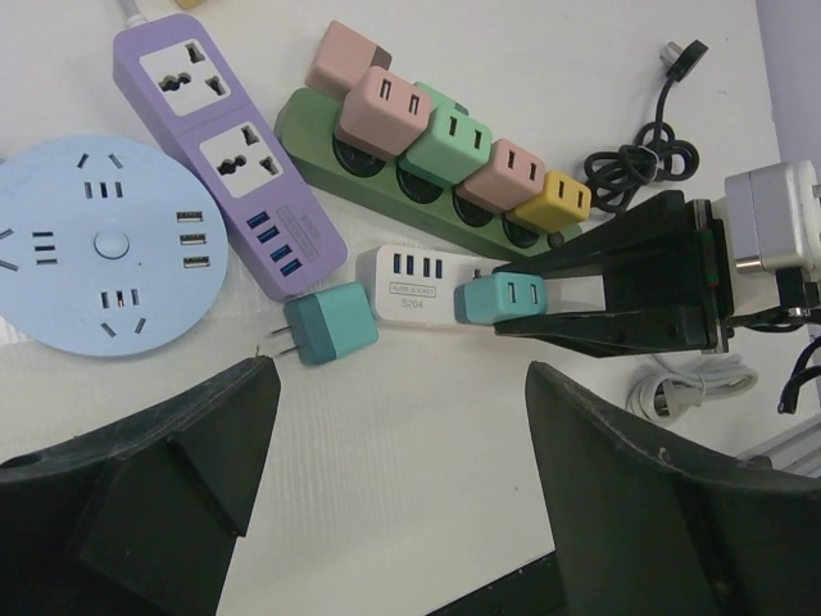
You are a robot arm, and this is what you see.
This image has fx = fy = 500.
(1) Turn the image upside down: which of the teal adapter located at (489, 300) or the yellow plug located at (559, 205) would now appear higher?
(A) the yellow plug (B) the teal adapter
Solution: B
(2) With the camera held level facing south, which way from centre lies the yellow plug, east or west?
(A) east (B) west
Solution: B
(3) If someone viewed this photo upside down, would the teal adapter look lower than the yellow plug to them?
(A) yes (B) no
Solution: B
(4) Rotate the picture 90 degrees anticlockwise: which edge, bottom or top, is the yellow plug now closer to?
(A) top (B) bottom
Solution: A
